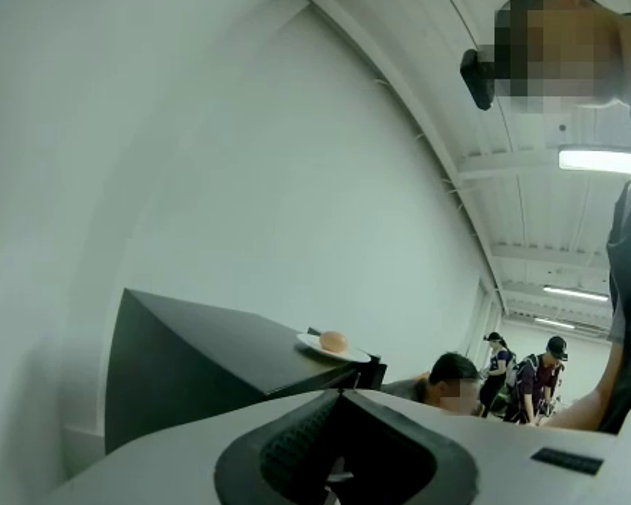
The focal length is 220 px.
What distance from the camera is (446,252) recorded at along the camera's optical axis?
2044mm

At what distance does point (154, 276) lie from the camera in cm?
70.4

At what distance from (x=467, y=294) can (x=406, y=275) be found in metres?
1.717

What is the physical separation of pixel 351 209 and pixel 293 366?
1.121 metres

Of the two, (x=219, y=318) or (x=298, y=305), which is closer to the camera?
(x=219, y=318)

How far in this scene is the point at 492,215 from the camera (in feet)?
7.414

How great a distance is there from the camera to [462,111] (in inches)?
56.13

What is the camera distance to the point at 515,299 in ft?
11.534

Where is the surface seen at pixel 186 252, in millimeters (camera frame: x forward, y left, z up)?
(778, 492, 10)

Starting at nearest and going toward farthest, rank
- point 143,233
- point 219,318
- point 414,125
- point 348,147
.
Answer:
point 219,318 < point 143,233 < point 348,147 < point 414,125

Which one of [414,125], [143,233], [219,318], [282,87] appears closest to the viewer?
[219,318]

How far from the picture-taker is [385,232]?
4.756ft

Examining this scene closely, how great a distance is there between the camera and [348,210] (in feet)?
4.096

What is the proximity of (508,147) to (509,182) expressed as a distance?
44.8 cm

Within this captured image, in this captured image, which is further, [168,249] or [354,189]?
[354,189]

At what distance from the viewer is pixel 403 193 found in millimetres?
1560

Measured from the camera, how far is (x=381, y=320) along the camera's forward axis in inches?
57.42

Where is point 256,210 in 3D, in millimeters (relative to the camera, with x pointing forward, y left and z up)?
(947, 257, 184)

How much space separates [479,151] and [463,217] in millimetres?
892

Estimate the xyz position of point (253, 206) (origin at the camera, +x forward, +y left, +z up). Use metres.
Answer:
(0.939, 0.268, 0.202)

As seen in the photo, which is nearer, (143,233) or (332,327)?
(143,233)

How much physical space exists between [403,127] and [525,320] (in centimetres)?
512.2

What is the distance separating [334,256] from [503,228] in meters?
2.678
